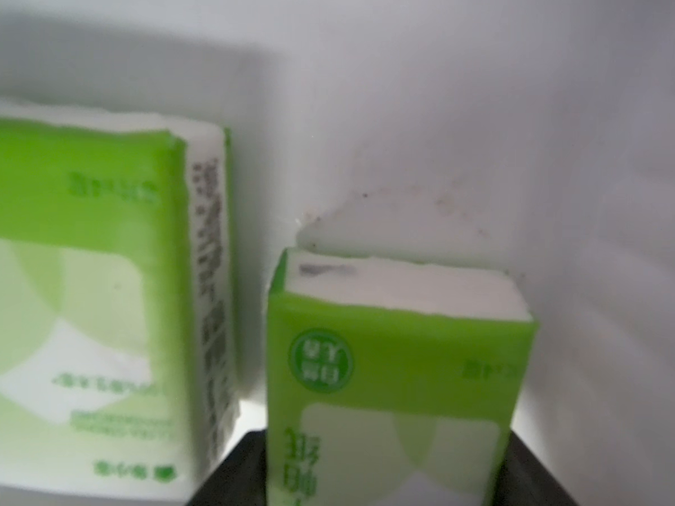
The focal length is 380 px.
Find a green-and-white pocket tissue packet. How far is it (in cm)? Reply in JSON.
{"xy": [395, 412], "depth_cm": 7.5}
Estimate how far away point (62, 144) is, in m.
0.06
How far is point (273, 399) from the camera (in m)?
0.07
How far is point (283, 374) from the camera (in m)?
0.07
